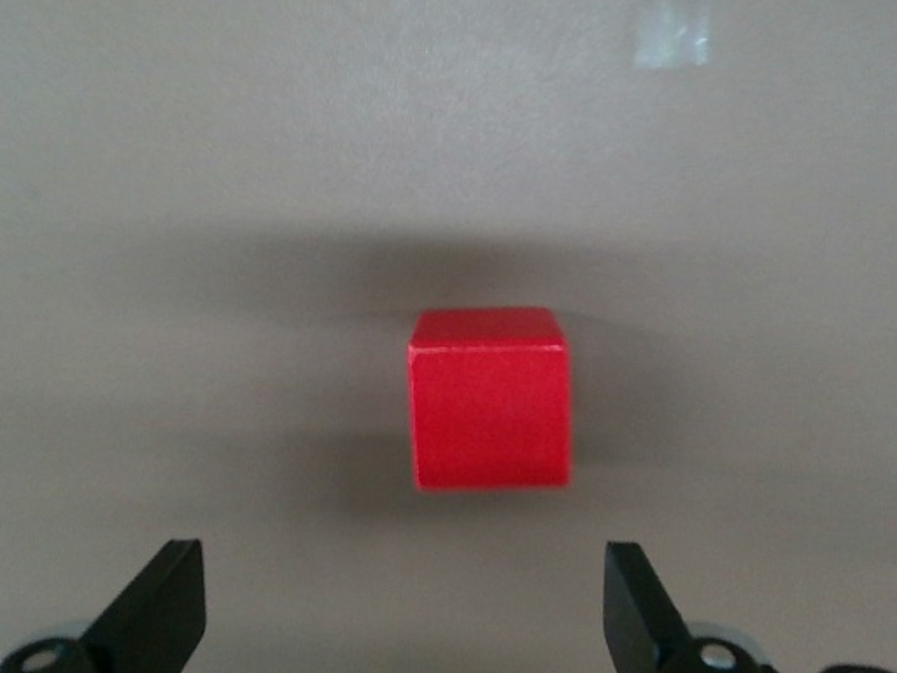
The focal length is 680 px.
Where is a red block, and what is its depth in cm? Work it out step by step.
Position in the image: (487, 370)
Edge pixels: (411, 400), (568, 397)
Size in pixels = √((568 - 411)² + (400 - 397)²) = 157 px
True size ≈ 4.8 cm
Depth = focal length · true size / size in pixels = 680 · 4.8 / 157 = 20.8 cm
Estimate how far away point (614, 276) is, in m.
0.242
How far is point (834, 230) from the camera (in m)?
0.237
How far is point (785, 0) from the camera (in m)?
0.223
